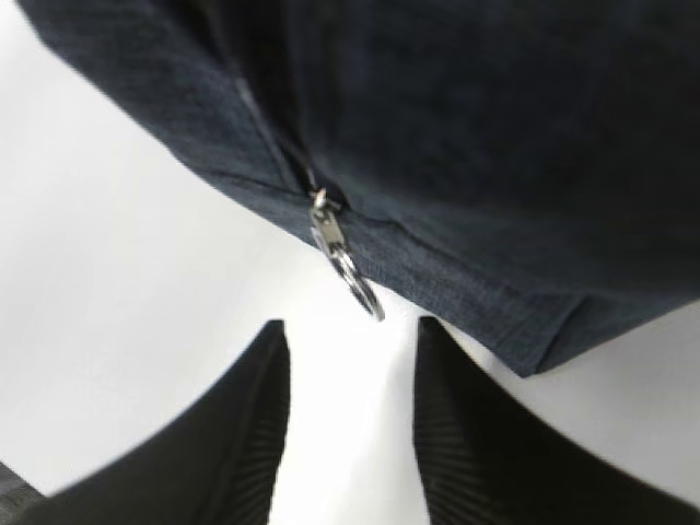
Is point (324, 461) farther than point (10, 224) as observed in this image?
No

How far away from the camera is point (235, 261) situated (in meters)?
0.231

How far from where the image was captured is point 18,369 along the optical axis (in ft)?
0.869

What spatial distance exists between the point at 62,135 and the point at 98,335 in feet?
0.362

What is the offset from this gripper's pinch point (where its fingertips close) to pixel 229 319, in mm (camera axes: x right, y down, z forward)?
(-51, 7, 106)

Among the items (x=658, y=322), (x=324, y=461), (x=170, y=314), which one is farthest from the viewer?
(x=170, y=314)

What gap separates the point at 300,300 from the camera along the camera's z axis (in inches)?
8.52

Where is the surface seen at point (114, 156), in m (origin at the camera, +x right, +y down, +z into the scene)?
(-0.118, -0.043, 0.268)

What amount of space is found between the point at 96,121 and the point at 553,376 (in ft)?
0.802

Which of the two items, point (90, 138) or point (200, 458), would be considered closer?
point (200, 458)

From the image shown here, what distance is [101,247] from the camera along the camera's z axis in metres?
0.260

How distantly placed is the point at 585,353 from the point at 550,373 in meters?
0.013

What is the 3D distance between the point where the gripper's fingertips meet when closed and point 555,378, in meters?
0.091

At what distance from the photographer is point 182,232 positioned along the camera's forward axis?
244 millimetres

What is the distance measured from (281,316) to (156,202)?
8.7cm

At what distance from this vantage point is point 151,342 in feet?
0.785

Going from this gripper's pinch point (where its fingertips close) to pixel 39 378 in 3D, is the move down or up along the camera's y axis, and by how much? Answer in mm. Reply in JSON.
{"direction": "down", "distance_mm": 40}

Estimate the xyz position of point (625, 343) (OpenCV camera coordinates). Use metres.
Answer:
(0.087, 0.032, 0.173)

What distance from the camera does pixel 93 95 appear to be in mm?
280

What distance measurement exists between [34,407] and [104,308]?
5.9cm

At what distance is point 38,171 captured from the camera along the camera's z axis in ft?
0.937

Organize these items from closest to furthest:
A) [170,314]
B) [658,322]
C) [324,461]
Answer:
[324,461] → [658,322] → [170,314]

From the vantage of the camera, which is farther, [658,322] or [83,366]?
[83,366]

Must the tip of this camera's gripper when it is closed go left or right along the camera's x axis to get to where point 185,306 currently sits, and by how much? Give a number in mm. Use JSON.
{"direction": "left", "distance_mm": 72}

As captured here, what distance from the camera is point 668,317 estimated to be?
16.9cm

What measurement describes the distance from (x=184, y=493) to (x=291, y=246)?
16.3cm

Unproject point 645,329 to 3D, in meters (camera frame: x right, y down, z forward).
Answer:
(0.093, 0.027, 0.171)
